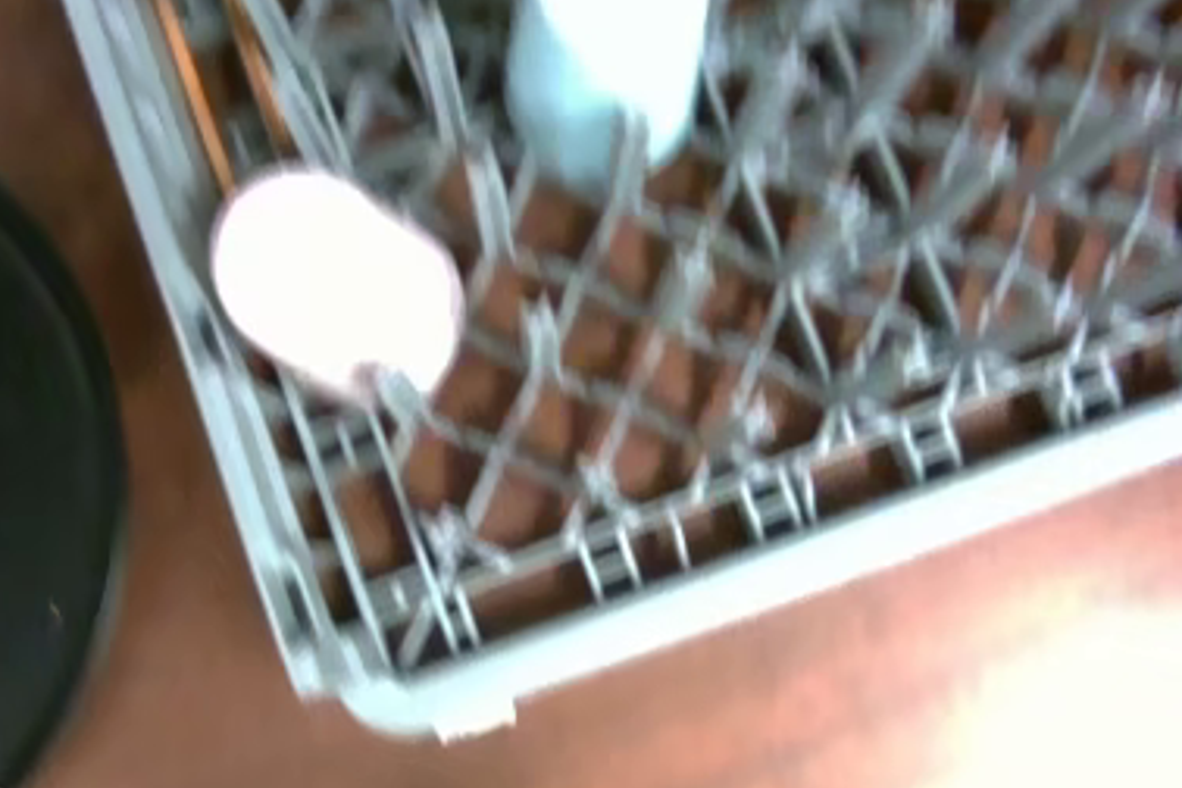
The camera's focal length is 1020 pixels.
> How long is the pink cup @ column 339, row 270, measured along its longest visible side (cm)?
Around 10.0 centimeters
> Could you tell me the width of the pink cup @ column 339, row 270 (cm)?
Around 6.0 centimeters
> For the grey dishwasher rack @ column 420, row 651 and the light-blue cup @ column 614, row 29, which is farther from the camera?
The grey dishwasher rack
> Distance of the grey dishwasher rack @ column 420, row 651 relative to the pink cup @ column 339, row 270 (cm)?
Around 15.6 centimeters
